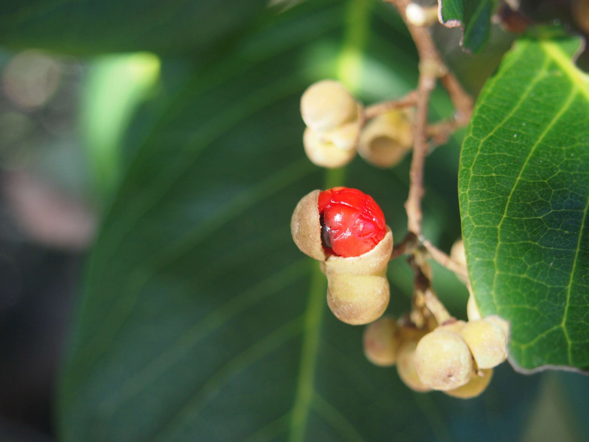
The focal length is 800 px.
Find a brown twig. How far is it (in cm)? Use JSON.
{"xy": [390, 105], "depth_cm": 11.9}
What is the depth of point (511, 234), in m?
0.10
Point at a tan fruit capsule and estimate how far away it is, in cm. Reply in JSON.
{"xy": [359, 284], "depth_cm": 10.2}
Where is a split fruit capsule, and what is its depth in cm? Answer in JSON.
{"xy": [347, 250], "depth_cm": 10.1}
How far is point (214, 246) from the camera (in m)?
0.15
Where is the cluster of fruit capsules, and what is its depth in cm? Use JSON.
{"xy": [370, 252], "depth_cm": 10.0}
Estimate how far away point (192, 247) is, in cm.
15.5
